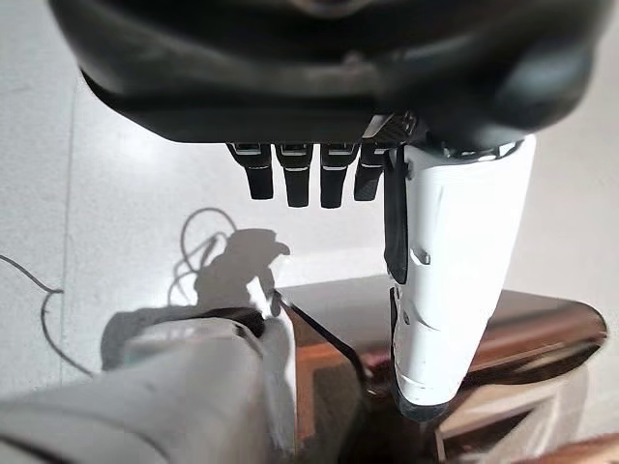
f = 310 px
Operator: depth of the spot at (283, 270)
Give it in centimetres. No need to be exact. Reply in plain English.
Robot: I'd say 58 cm.
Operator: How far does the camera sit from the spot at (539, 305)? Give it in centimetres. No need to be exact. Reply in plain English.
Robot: 31 cm.
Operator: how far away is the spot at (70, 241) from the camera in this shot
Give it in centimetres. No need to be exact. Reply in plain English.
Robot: Somewhere near 50 cm.
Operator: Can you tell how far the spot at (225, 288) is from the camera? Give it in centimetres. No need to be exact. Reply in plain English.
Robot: The spot at (225, 288) sits about 55 cm away.
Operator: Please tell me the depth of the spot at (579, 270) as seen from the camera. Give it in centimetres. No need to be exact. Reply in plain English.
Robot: 78 cm from the camera.
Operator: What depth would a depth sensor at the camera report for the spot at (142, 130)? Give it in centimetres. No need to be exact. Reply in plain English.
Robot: The depth is 57 cm.
